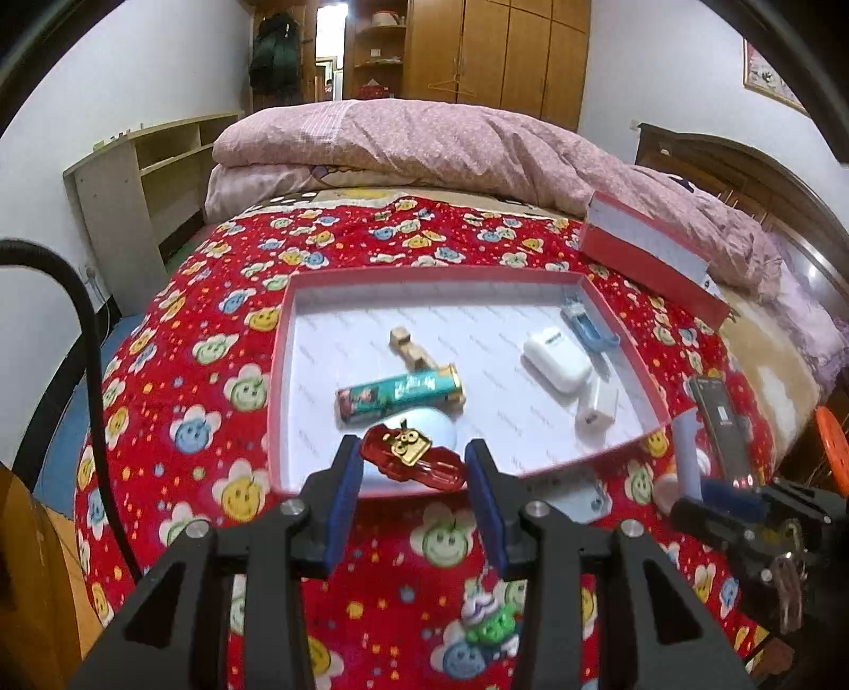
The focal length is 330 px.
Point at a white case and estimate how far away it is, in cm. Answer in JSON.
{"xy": [557, 359], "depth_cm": 22.8}
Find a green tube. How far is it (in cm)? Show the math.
Pixel: (398, 396)
Endpoints: (336, 410), (461, 381)
Span in the image = sqrt((461 - 336)^2 + (410 - 381)^2) = 128 px
Real span: about 8.1 cm
Distance from the camera = focal length * real span / span in the image = 330 * 8.1 / 128 = 20.9 cm
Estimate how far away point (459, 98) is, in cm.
202.0
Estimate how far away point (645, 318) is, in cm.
31.4
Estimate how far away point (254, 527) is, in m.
0.069
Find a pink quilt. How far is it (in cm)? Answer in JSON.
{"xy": [425, 144], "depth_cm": 60.2}
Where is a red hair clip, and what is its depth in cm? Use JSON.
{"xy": [412, 460], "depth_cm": 11.2}
